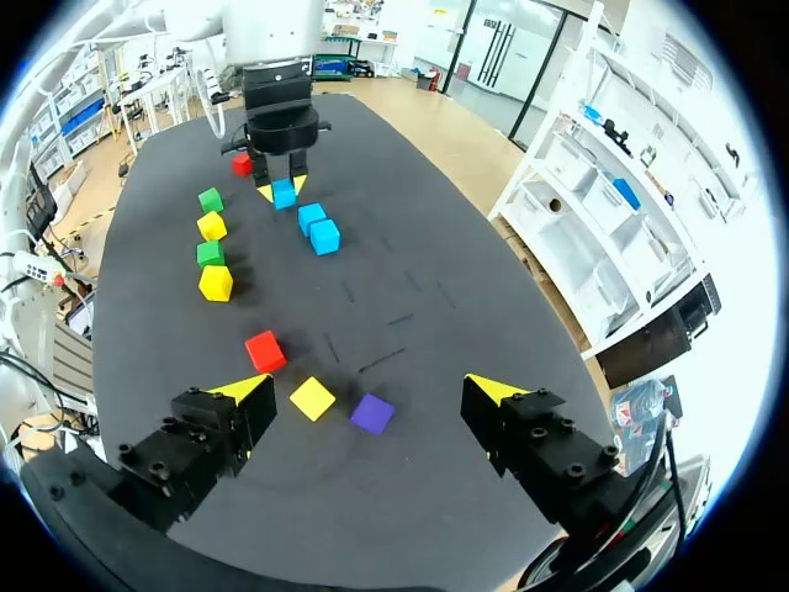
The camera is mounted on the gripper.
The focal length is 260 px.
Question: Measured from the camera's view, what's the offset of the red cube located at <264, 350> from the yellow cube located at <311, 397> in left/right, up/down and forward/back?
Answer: Left by 4.8 cm, up by 3.8 cm, forward by 1.4 cm.

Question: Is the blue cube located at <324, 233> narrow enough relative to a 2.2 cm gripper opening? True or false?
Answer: False.

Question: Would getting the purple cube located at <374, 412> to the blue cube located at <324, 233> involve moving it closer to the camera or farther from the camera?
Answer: Farther.

